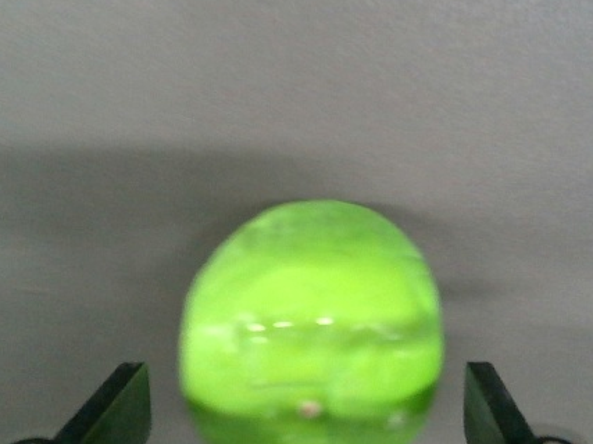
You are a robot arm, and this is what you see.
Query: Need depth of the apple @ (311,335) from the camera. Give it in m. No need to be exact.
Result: Estimated at 0.12 m.
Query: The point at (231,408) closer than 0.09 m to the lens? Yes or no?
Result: No.
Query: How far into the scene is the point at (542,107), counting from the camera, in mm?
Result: Around 165 mm.
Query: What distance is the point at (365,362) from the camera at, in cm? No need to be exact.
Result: The depth is 12 cm.
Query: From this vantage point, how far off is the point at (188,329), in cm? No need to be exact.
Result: Roughly 14 cm from the viewpoint.
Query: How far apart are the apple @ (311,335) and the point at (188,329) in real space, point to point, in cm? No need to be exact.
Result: roughly 3 cm
